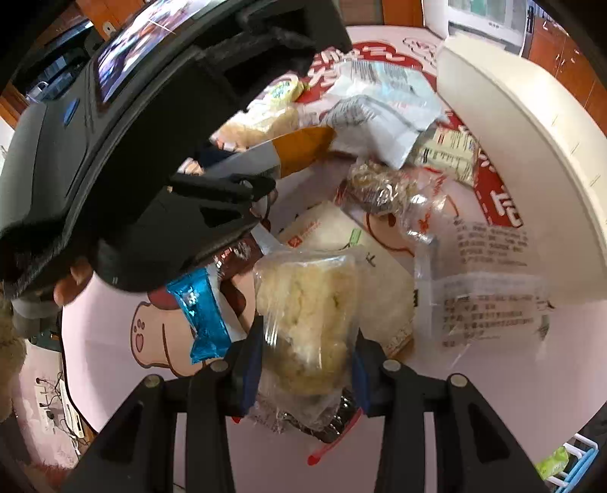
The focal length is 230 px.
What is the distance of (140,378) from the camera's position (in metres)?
0.17

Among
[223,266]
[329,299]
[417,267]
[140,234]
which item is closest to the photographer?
[140,234]

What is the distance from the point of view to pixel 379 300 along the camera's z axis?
13.8 cm

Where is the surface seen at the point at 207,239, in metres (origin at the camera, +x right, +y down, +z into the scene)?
(-0.039, -0.009, 0.088)

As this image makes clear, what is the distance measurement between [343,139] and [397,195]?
0.221 ft

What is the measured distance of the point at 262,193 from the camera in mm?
160

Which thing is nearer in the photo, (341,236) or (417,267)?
(417,267)

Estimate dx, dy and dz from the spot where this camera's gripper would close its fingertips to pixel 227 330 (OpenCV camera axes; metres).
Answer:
(-0.053, 0.011, 0.018)

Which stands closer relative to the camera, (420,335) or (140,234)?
(140,234)

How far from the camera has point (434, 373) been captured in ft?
0.41

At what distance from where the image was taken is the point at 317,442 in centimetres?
12.6

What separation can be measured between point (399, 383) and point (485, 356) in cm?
11.5

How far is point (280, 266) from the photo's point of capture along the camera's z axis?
11.1cm

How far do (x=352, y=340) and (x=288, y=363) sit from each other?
0.101 feet

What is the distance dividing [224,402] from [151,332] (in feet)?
0.57

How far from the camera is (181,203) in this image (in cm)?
8.6

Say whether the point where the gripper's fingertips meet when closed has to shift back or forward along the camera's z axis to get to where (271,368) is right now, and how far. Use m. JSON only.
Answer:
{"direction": "back", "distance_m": 0.029}

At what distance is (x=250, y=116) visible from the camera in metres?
0.21

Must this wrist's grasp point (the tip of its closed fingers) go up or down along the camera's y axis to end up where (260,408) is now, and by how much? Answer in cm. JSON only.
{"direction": "down", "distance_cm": 7.0}

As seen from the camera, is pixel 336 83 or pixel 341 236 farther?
pixel 336 83

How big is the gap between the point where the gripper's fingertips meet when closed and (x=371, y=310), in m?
0.04

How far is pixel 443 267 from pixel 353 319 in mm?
60

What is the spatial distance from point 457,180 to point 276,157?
155 mm

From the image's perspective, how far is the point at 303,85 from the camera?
0.799ft

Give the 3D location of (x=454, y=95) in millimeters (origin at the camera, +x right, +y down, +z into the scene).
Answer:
(172, -189, 172)

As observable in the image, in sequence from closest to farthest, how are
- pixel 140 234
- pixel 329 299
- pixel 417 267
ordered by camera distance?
pixel 140 234, pixel 329 299, pixel 417 267

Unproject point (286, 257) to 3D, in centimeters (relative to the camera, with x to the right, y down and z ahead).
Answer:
(-0.9, -0.2, 11.6)
